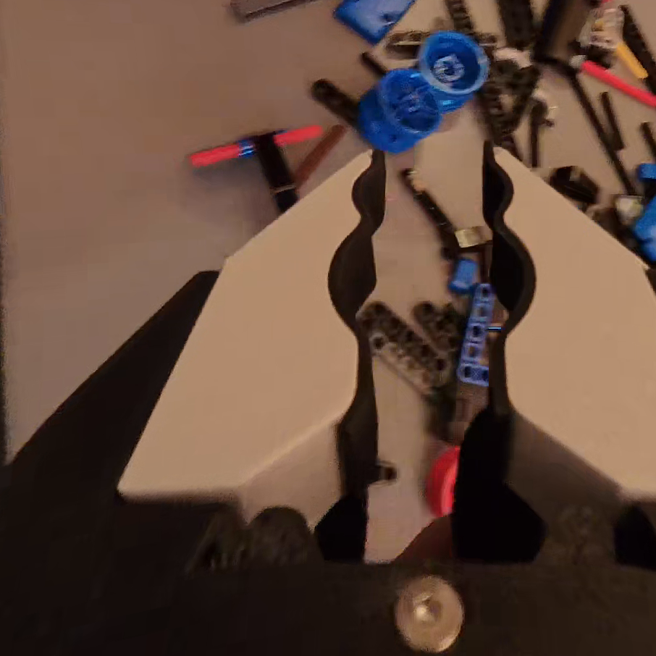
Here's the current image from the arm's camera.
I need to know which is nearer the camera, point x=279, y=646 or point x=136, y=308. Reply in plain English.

Point x=279, y=646.

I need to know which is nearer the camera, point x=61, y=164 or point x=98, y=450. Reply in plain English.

Point x=98, y=450.

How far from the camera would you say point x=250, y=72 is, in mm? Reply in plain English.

Maybe 237 millimetres.

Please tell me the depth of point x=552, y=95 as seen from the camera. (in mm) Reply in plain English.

Roughly 257 millimetres from the viewpoint.

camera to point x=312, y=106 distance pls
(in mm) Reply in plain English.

The depth is 240 millimetres.

